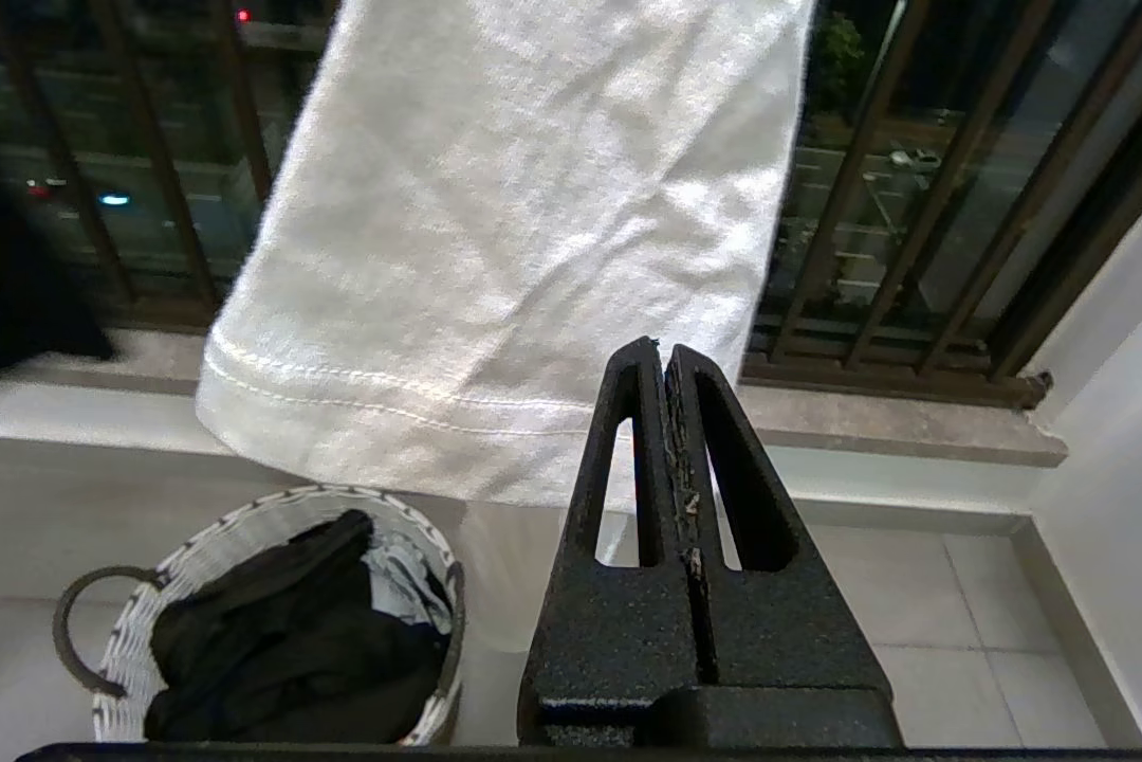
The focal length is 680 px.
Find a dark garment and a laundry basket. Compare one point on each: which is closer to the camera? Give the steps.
Dark garment: pixel (298, 668), depth ≈ 69.3 cm
Laundry basket: pixel (256, 527), depth ≈ 81.9 cm
Comparison: 69.3 < 81.9
Closer: dark garment
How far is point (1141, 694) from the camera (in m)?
1.00
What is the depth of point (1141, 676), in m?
1.00
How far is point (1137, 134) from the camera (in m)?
0.89
